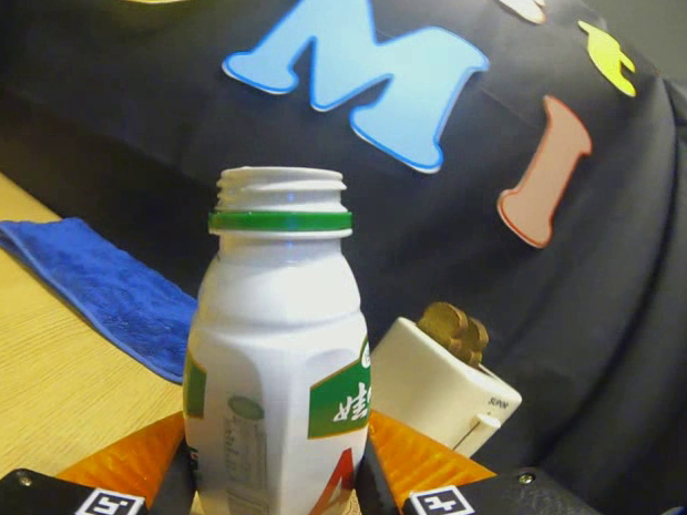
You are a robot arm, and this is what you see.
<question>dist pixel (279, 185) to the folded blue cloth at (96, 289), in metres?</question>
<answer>0.358</answer>
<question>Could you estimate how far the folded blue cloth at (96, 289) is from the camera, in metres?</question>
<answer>0.325</answer>
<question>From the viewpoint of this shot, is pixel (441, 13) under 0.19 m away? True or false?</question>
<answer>false</answer>
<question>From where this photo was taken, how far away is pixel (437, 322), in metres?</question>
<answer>0.369</answer>
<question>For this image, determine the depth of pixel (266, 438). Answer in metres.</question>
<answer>0.079</answer>
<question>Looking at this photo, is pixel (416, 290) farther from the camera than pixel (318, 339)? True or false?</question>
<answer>true</answer>
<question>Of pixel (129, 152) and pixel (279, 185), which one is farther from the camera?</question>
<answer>pixel (129, 152)</answer>
